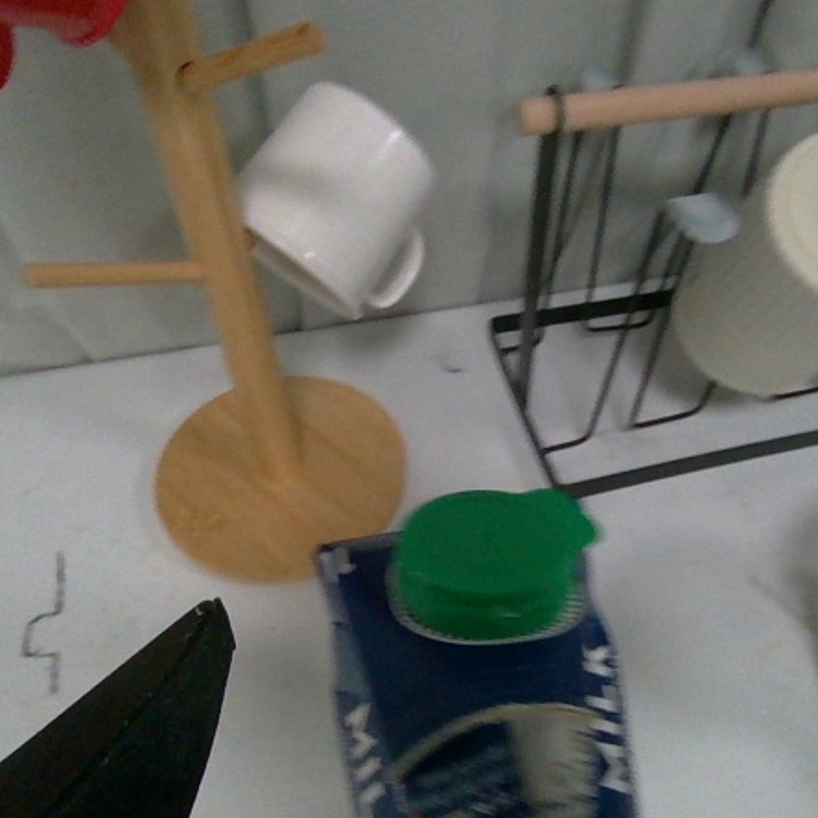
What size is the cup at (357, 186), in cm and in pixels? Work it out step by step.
Physical span ≈ 7.4 cm
Opposite edges: (288, 280), (402, 127)
Span in the image = √((402 − 288)² + (280 − 127)²) = 191 px
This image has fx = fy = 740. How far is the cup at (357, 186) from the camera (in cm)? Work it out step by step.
Distance from the camera = focal length × physical span / span in the image = 740 × 7.4 / 191 = 28.7 cm
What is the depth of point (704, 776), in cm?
29.5
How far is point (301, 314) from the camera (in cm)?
43.5
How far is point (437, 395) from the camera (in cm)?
41.8
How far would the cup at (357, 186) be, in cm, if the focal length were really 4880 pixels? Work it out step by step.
Distance from the camera = focal length × physical span / span in the image = 4880 × 7.4 / 191 = 189.1 cm
